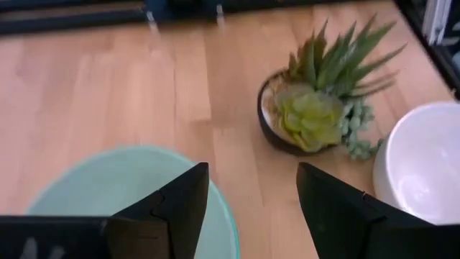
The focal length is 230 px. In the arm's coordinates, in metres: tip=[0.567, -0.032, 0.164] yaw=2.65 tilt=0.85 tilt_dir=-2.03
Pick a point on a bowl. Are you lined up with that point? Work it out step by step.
Bowl: pixel (417, 159)
Going straight down, the gripper lands at: (246, 220)
Gap right in the image ≈ 0.192 m
Gap up in the image ≈ 0.061 m
Image right, in the arm's axes = (cos(yaw), sin(yaw)) = (cos(2.65), sin(2.65)) = (-0.882, 0.472)
Image up, in the arm's axes = (-sin(yaw), cos(yaw)) = (-0.472, -0.882)
Move = gap right × image right + gap up × image up = 0.192 × (-0.882, 0.472) + 0.061 × (-0.472, -0.882) = (-0.198, 0.037) m
Target = tip + move = (0.567, -0.032) + (-0.198, 0.037) = (0.369, 0.005) m
Length of the move = √((-0.198)² + 0.037²) = 0.201 m
Lined up (within 0.02 m)? 0.201 ≥ 0.02, so no
